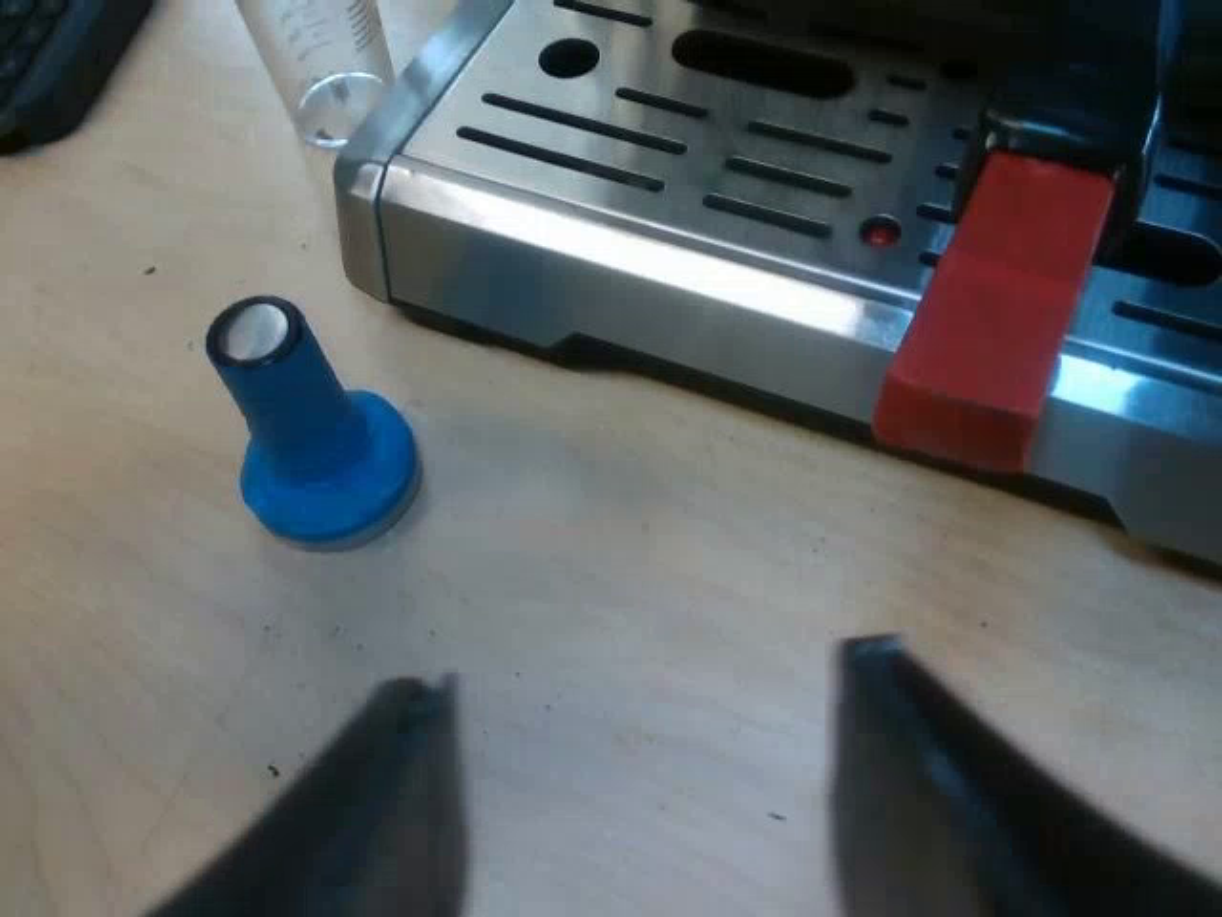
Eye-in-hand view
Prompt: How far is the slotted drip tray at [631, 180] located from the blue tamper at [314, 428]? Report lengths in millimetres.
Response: 113 millimetres

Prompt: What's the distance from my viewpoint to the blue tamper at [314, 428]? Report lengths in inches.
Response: 12.3 inches

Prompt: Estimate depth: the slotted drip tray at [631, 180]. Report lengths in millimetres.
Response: 332 millimetres

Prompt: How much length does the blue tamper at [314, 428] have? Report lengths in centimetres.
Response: 7.4 centimetres

